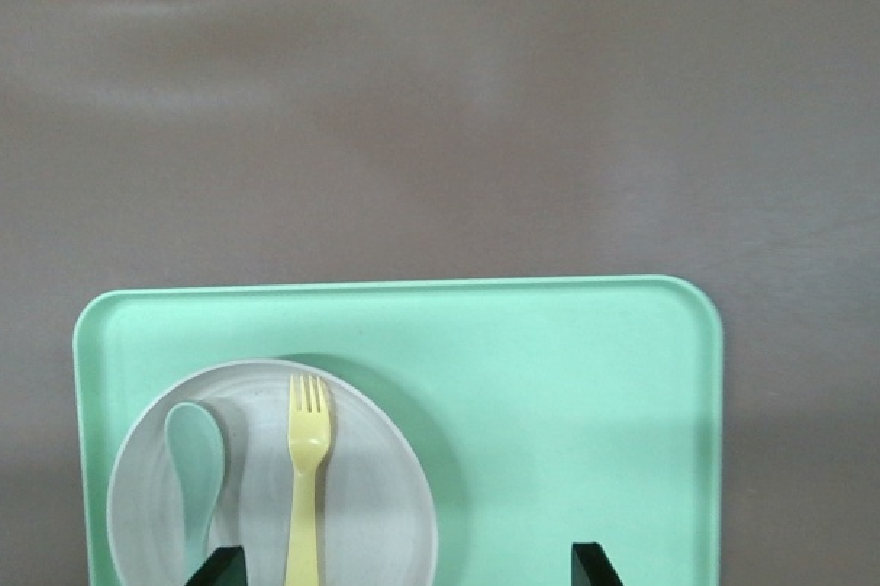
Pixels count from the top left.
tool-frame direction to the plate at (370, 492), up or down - down
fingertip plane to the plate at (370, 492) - 16.4 centimeters
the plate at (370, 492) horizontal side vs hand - left
